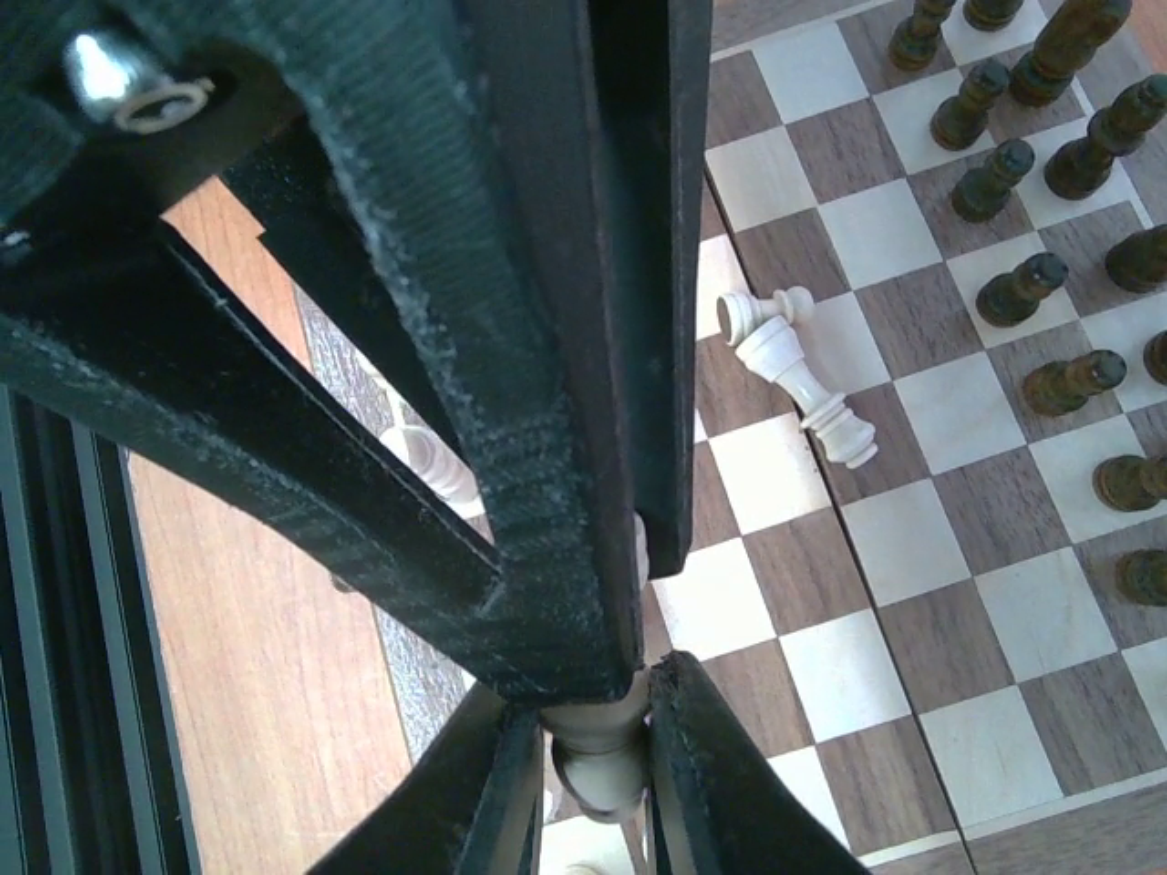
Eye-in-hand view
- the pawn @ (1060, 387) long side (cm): 2.7
